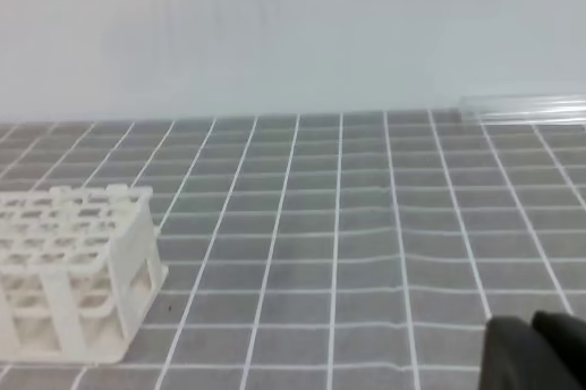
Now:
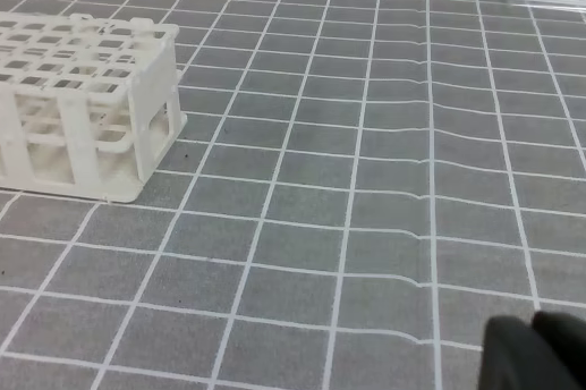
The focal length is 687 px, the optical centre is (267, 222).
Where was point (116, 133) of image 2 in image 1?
[98, 297]
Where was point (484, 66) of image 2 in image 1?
[446, 186]
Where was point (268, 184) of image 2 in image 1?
[250, 328]
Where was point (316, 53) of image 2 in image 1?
[287, 190]
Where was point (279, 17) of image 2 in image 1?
[249, 159]
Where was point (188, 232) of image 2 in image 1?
[176, 388]
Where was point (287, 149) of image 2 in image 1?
[266, 289]
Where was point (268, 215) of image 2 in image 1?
[252, 361]
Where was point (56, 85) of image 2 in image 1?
[38, 260]
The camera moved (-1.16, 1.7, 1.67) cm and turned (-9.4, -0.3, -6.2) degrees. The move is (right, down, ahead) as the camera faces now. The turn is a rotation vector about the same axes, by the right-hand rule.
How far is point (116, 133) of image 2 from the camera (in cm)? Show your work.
In image 1: (98, 297)
Lens distortion: small
With the camera's turn undone = (98, 297) rotated by (9.4, 0.3, 6.2) degrees = (101, 166)
Parallax in y = 166 - 133 = 33 px
Pixels from centre = 166 - 222 = -56 px
Depth = (focal length * move down - pixels from centre * move ahead) / parallax = (687 * 1.7 - (-56) * 1.67) / 33 = (1167.9 - (-93.52)) / 33 = 1261.42 / 33 = 38.2 cm
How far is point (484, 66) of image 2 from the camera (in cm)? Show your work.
In image 1: (446, 186)
Lens distortion: small
With the camera's turn undone = (446, 186) rotated by (9.4, 0.3, 6.2) degrees = (463, 91)
Parallax in y = 91 - 66 = 25 px
Pixels from centre = 91 - 222 = -131 px
Depth = (focal length * move down - pixels from centre * move ahead) / parallax = (687 * 1.7 - (-131) * 1.67) / 25 = (1167.9 - (-218.77)) / 25 = 1386.67 / 25 = 55.5 cm
